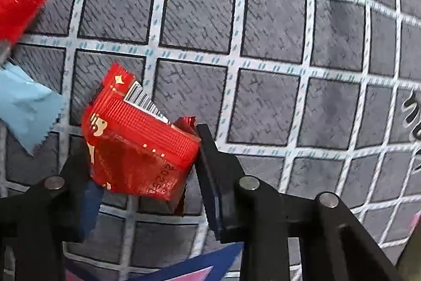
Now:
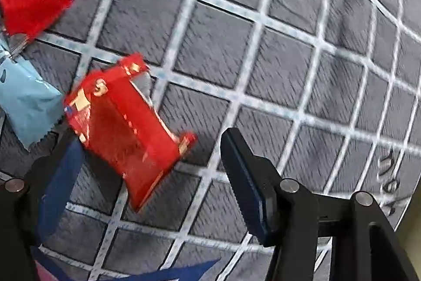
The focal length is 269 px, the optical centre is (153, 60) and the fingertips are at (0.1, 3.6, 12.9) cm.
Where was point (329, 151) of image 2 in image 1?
[346, 103]
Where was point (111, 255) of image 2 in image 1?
[136, 251]
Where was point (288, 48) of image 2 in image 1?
[278, 0]
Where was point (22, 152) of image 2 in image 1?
[27, 158]
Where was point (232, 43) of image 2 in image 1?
[216, 6]
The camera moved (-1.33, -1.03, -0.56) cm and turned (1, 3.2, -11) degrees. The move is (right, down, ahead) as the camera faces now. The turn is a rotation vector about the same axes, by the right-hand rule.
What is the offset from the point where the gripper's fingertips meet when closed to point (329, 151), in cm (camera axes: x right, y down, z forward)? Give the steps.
Same point in image 1: (346, 103)
Lens distortion: too large to triangulate
Estimated depth ≈ 14.0 cm
Right of the camera ≈ 11.5 cm
Down from the camera ≈ 5.9 cm
From the fingertips = (right, down, depth) - fingertips = (11.5, 5.9, 14.0) - (0.1, 3.6, 12.9) = (11.4, 2.3, 1.1) cm
Between the fingers? no
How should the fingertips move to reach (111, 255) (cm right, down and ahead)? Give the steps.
Same point in image 1: (136, 251)
Lens distortion: large, but it has little effect on this depth
Without the rotation = (136, 251) rotated by (-1, -3.2, 11) degrees = (83, 252)
Disparity in x = 83 - 111 = -28 px
Pixels from centre = 83 - 153 = -70 px
Depth = (focal length × move right - pixels from centre × move ahead) / disparity = (269 × (-1.33) - (-70) × (-0.56)) / (-28) = (-357.77 - 39.2) / (-28) = -396.97 / (-28) = 14.2 cm
Right of the camera ≈ -2.8 cm
Down from the camera ≈ 12.9 cm
From the fingertips = (right, down, depth) - fingertips = (-2.8, 12.9, 14.2) - (0.1, 3.6, 12.9) = (-2.9, 9.3, 1.3) cm
Between the fingers? no
